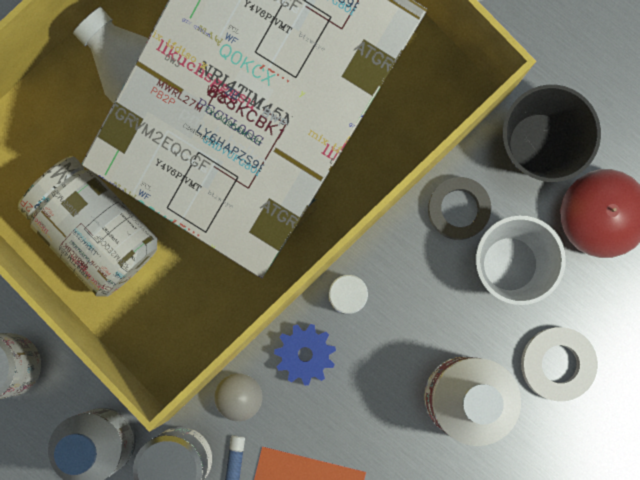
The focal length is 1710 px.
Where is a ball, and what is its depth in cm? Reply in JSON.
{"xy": [238, 397], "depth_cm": 139.7}
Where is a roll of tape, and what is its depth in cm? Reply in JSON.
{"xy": [582, 369], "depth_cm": 142.0}
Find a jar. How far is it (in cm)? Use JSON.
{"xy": [87, 226], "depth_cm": 137.3}
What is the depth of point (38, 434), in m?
1.43
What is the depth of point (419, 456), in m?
1.44
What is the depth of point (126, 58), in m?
1.33
